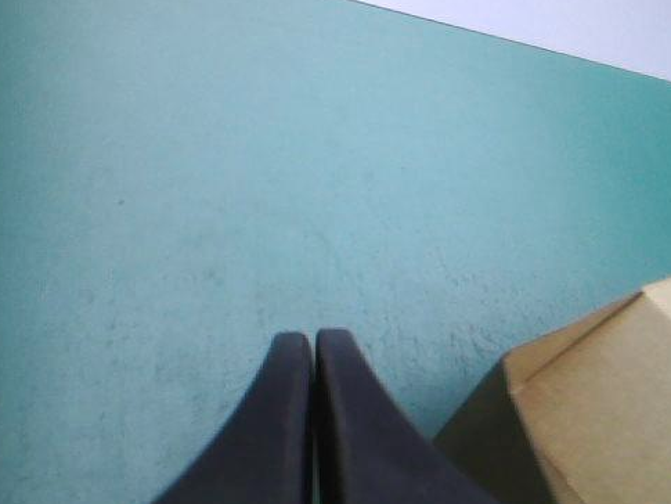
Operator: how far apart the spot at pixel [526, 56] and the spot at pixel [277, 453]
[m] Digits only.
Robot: 0.703
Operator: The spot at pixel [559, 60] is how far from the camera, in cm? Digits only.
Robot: 73.5
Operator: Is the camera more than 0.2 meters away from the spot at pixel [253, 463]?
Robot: No.
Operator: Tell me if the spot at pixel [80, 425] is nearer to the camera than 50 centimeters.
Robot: Yes.
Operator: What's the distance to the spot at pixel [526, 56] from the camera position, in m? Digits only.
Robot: 0.713
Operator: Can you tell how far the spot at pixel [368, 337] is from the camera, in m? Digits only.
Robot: 0.471
